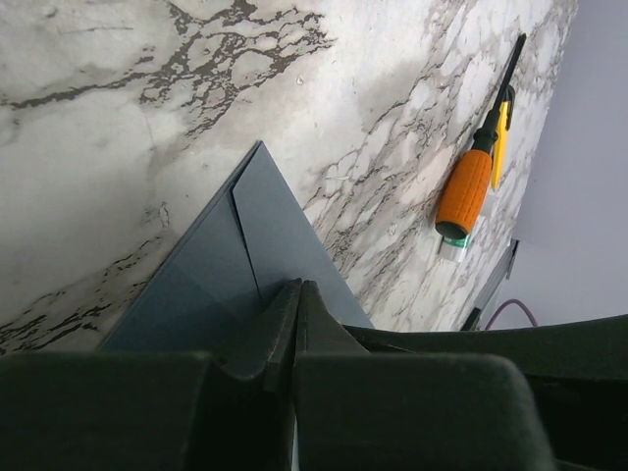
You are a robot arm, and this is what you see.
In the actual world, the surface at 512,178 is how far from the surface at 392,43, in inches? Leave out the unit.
16.3
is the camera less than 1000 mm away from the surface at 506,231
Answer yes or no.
yes
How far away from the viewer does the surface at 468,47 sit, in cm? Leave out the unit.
22.7
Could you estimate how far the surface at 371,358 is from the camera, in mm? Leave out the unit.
33
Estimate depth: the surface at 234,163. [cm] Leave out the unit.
10.9
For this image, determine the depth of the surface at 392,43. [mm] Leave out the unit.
156
